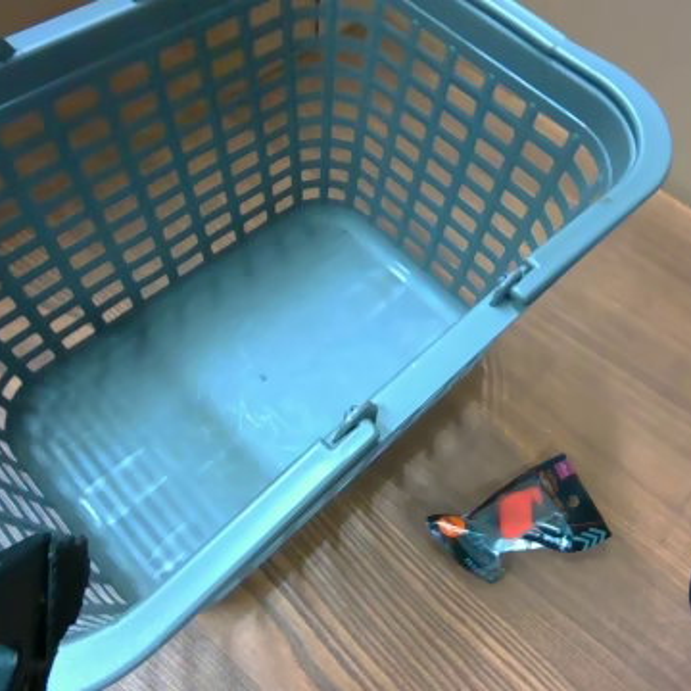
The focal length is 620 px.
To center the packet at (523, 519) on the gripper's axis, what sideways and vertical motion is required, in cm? 10.8 centimetres right; 26.0 centimetres down
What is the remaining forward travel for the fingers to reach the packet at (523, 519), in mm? 304 millimetres
